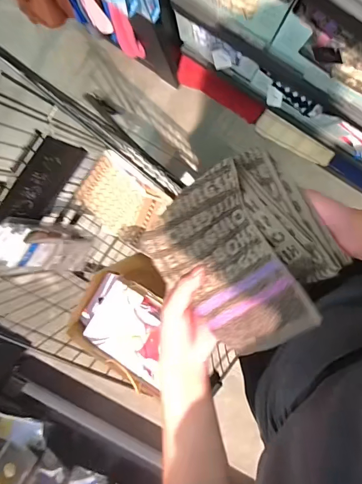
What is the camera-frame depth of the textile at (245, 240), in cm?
41.5
